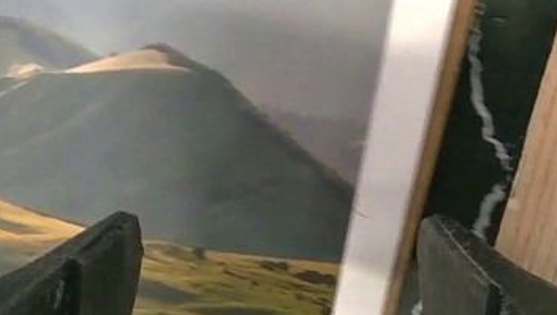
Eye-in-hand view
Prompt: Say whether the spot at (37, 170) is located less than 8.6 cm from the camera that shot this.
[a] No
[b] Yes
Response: [a] No

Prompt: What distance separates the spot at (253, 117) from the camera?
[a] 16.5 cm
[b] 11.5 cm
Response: [a] 16.5 cm

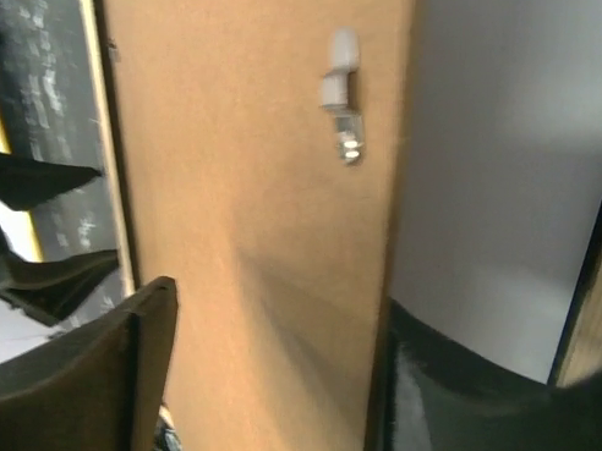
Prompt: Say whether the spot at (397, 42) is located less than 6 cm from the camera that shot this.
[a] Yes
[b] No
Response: [b] No

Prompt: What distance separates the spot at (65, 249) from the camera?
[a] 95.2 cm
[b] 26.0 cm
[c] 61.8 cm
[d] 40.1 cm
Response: [c] 61.8 cm

